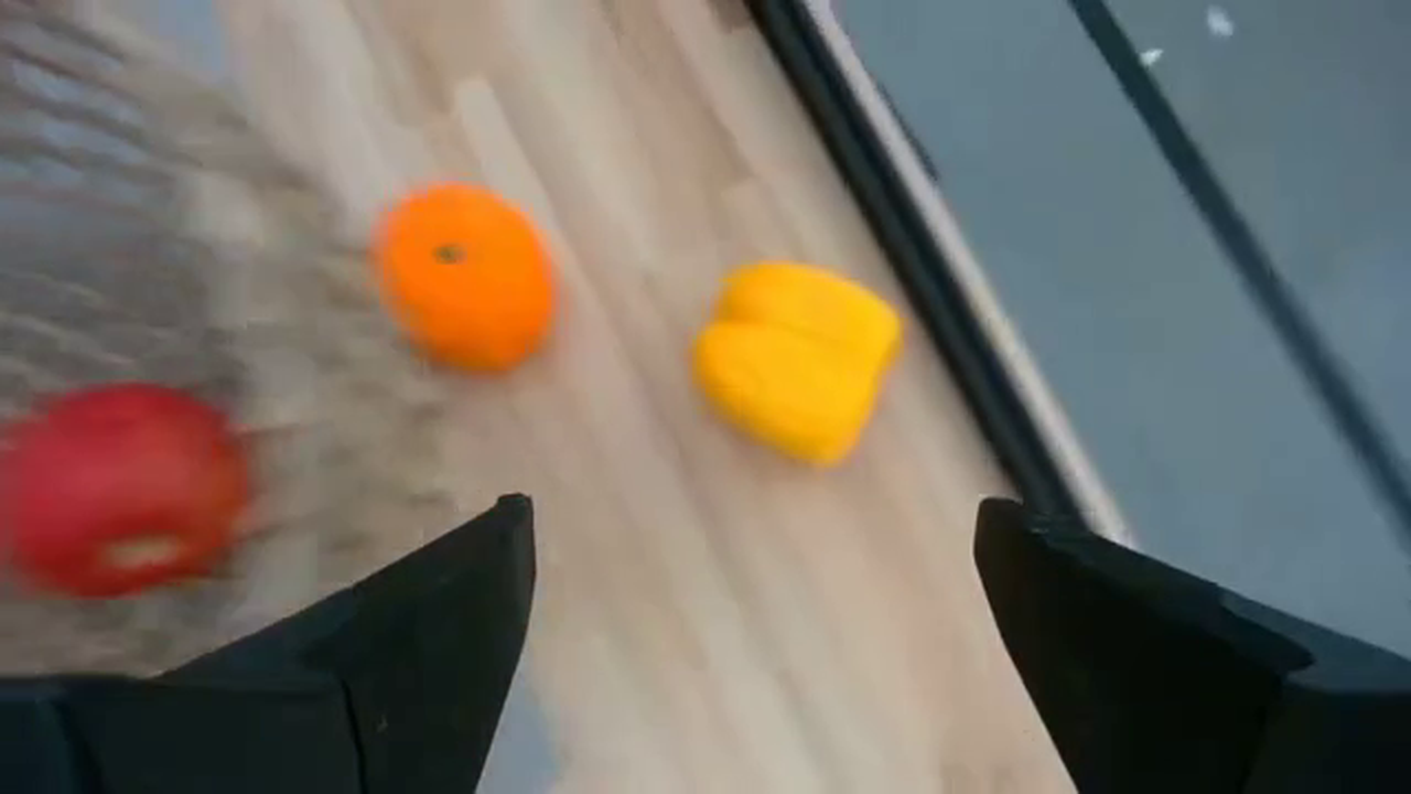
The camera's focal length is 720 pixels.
Which way, leftward or rightward in the camera's view, must the red apple be slid to knock into the yellow pepper located at column 801, row 338?
=> rightward
If the orange located at column 457, row 250 and the yellow pepper located at column 801, row 338 were both pushed leftward across the camera's view, which of the yellow pepper located at column 801, row 338 or the orange located at column 457, row 250 would be in the lead?
=> the orange
In the camera image, which way does the gripper travel when it goes straight from the orange located at column 457, row 250 over to the red apple: left or right?
=> left
Measuring in pixels up from the bottom edge of the photo, is the red apple at a lesser height than the yellow pepper located at column 801, row 338?
=> yes
Would the NumPy slice img[:, :img.shape[1] // 2] include the part of the basket located at column 184, row 276?
=> yes
